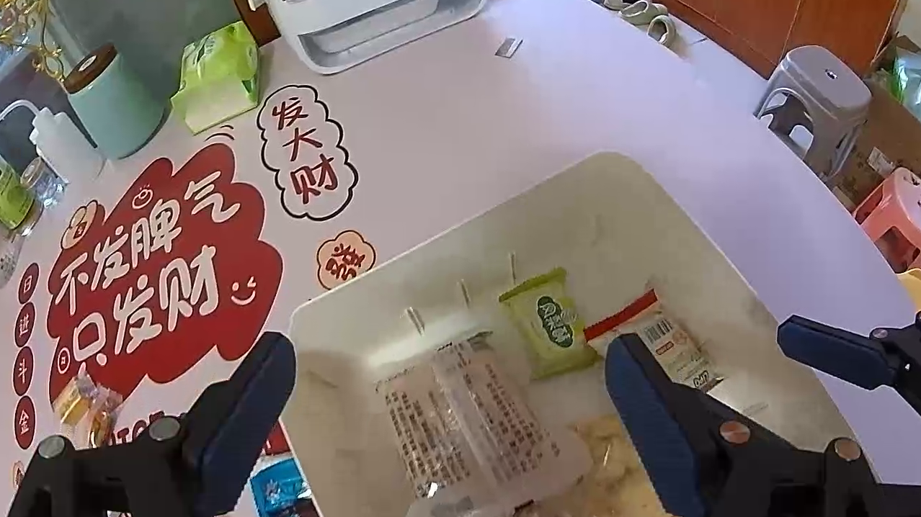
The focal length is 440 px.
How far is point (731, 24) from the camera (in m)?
1.403
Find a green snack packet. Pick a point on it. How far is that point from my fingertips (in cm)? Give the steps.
Where the fingertips would meet: at (443, 336), depth ≈ 13.1 cm
Green snack packet: at (541, 309), depth ≈ 27.7 cm
Ahead = object depth - fingertip depth = 27.7 - 13.1 = 14.6 cm
Right of the fingertips ≈ 6.2 cm
Down from the fingertips ≈ 2.2 cm
Distance = sqrt(ahead^2 + right^2 + down^2) = sqrt(14.6^2 + 6.2^2 + 2.2^2) = 16.0 cm
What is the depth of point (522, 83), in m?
0.431
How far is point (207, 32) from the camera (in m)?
0.549
